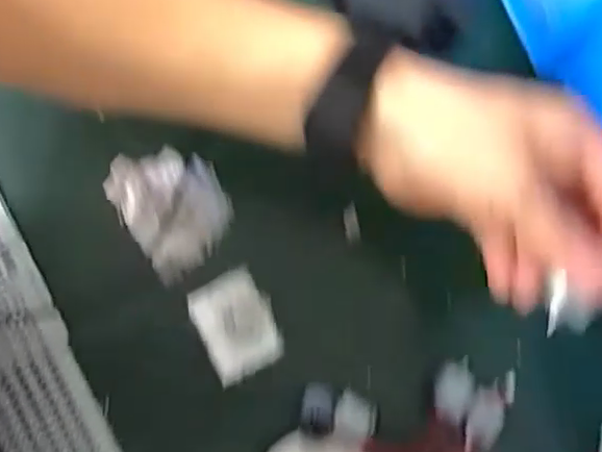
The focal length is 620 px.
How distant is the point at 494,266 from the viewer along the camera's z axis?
10.57 inches

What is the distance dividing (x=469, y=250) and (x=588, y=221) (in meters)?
0.143

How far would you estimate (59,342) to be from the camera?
0.318 meters

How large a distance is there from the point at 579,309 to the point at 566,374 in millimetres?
147

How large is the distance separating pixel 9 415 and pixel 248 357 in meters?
0.123

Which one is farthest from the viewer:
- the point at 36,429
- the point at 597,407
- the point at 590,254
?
the point at 597,407

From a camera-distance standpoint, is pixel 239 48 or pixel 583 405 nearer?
pixel 239 48

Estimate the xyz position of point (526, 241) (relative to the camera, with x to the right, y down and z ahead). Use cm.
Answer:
(8.9, 0.6, 24.7)

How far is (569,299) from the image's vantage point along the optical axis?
0.247 m

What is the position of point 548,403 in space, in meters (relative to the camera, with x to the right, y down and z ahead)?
(0.148, 0.106, 0.374)

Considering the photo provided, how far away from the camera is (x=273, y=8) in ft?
0.847

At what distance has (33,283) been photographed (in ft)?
1.060

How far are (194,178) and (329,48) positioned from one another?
0.376ft

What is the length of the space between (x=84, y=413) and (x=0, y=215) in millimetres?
114

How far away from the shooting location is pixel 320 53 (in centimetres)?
25.4

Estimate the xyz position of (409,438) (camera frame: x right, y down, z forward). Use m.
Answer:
(0.056, 0.109, 0.320)

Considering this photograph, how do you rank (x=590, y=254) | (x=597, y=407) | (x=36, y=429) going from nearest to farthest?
1. (x=590, y=254)
2. (x=36, y=429)
3. (x=597, y=407)

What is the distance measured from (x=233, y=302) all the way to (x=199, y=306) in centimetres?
1.8

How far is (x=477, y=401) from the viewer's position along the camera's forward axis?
31.4cm

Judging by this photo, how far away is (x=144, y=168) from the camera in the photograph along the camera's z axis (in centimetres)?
34.2

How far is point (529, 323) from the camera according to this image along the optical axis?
38.3 cm

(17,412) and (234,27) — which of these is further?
(17,412)

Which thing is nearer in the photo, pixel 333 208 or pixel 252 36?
pixel 252 36
